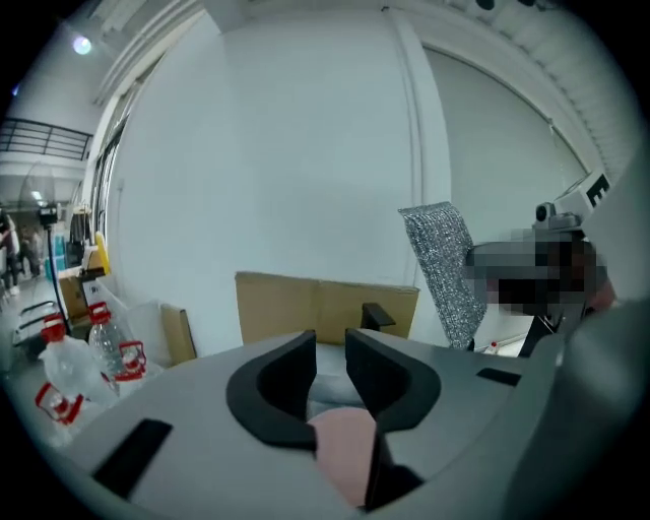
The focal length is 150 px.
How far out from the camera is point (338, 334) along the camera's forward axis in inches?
17.91

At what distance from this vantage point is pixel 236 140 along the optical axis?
0.432m

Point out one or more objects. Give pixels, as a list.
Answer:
- plate (344, 452)

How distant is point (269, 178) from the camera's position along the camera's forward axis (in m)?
0.438

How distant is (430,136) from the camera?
0.385m

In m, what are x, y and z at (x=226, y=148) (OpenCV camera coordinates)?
(-0.369, -0.405, 0.438)

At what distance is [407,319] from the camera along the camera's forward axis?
1.459 feet

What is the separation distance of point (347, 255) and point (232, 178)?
18.64 inches

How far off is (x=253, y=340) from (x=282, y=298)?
21.6 centimetres

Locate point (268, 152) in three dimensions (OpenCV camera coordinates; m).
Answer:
(-0.191, -0.346, 0.430)

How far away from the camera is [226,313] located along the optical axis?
49.1 centimetres

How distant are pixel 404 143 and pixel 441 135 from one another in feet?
0.549

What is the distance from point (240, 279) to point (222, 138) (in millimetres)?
546

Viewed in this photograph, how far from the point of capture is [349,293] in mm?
441

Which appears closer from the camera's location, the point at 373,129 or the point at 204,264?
the point at 373,129

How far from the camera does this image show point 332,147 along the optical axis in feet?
1.362
